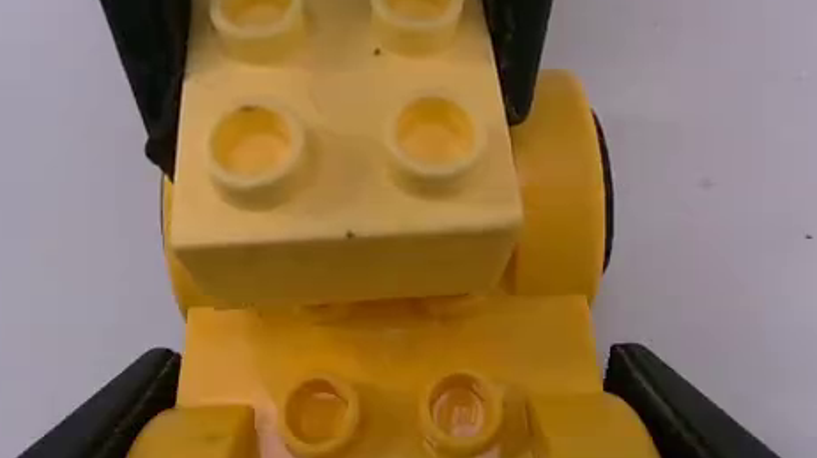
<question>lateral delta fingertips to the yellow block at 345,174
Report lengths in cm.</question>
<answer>Left: 0.6 centimetres.</answer>
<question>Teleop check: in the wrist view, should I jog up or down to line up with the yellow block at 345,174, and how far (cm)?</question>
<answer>Up: 4.1 centimetres.</answer>
